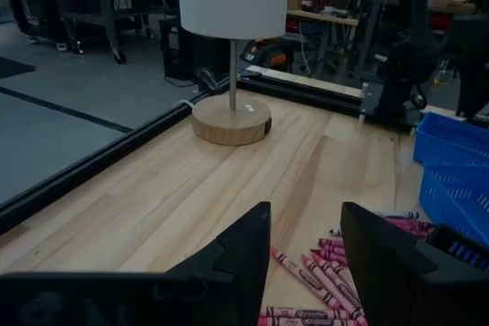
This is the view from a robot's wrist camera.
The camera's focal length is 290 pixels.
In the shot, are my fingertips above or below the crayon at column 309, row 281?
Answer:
above
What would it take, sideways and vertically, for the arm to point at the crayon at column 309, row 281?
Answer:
right: 1.7 centimeters / down: 15.3 centimeters
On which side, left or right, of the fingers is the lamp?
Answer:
left
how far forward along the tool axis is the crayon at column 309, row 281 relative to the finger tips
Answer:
13.9 centimeters
